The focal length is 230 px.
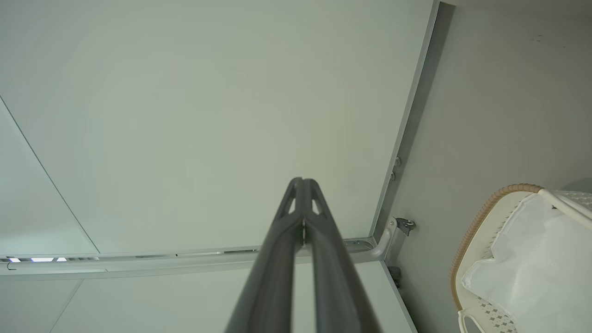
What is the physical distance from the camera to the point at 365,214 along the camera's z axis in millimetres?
949

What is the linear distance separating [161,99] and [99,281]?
686 millimetres

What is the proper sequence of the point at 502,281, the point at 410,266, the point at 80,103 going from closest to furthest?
the point at 502,281 < the point at 80,103 < the point at 410,266

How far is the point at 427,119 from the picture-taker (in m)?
0.73

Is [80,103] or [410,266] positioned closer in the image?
[80,103]

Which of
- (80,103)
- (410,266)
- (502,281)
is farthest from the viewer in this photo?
(410,266)

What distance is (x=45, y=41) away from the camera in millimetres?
526

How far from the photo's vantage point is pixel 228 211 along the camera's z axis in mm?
860

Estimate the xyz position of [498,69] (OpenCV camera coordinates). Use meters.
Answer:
(0.448, -0.213, 0.485)

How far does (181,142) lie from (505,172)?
0.84 meters

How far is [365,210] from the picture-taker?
0.94 m

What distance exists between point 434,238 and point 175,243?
3.157ft

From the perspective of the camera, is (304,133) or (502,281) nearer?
(502,281)

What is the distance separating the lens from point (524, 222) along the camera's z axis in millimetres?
366

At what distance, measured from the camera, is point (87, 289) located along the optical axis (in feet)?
2.43

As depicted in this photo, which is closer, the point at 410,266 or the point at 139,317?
the point at 139,317

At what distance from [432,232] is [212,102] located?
78.3 centimetres

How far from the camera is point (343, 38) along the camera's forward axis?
1.953 ft

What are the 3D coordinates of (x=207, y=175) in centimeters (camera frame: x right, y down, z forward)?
(-29.8, 3.4, 76.8)

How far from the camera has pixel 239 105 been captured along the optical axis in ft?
2.17

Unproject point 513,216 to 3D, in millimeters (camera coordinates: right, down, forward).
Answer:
(365, 86, 368)

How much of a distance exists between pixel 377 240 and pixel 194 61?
993 mm

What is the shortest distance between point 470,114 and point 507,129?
0.11m
